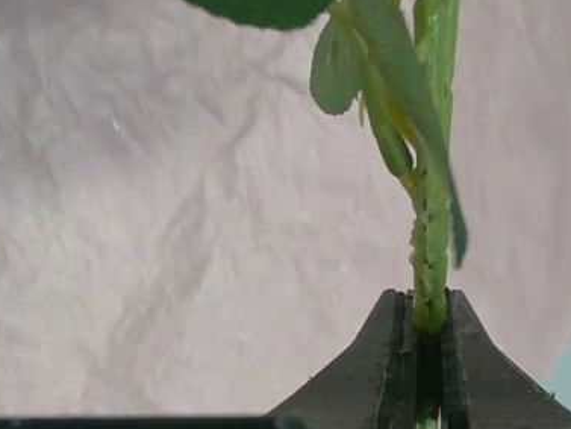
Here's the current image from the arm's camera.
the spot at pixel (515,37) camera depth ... 24.9 cm
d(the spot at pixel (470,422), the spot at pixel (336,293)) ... 21.6 cm
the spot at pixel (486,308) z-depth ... 33.2 cm
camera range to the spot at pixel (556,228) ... 32.1 cm
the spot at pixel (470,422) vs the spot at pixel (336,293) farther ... the spot at pixel (336,293)
